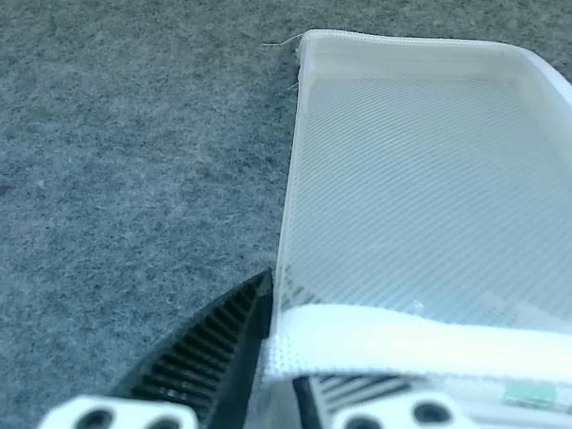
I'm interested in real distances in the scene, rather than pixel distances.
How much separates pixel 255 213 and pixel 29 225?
0.122 meters

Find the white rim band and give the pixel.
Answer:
[408, 342]

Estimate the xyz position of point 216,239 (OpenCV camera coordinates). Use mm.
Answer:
(-35, 13, 219)

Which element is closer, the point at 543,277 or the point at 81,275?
the point at 543,277

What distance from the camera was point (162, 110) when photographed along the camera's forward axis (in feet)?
0.836

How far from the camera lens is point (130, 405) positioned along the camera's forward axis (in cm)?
7.5

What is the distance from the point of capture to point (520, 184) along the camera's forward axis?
0.686ft

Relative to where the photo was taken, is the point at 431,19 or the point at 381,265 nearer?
the point at 381,265

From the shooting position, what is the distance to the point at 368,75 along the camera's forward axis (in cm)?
24.7

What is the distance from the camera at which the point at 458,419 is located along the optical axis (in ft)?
0.237

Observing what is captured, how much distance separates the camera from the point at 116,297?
21.0 centimetres

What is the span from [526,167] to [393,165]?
0.065m

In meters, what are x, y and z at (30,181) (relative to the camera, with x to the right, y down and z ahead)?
(-0.143, -0.018, 0.241)

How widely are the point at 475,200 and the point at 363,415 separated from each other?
0.521ft

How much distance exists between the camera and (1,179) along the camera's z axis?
0.797ft

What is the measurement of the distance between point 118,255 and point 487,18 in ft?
0.849

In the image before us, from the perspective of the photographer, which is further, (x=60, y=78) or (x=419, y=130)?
(x=60, y=78)

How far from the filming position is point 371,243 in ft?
0.647
